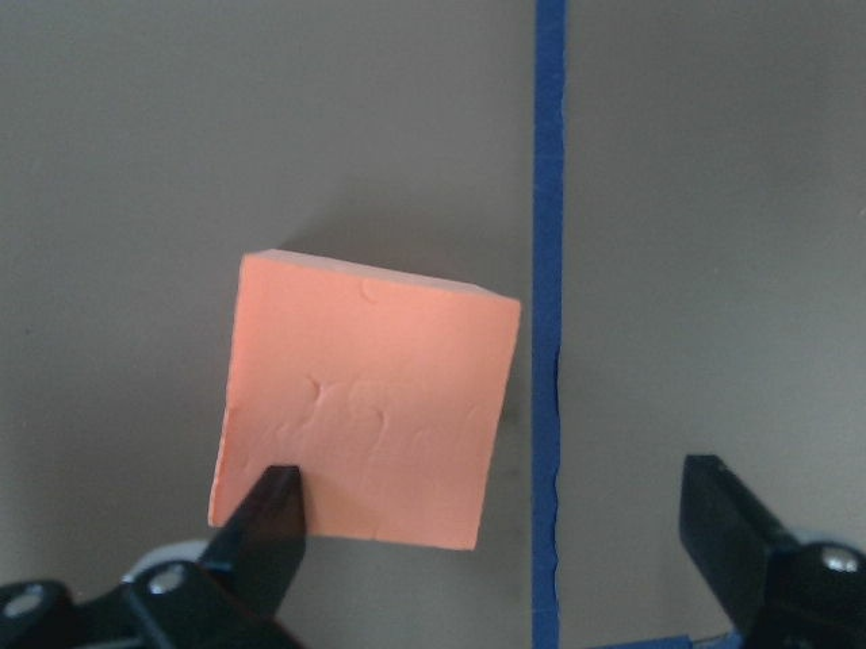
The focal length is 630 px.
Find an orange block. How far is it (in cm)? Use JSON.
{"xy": [368, 372], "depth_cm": 13.7}
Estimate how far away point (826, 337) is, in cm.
22.0
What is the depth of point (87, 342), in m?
0.186
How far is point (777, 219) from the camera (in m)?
0.211
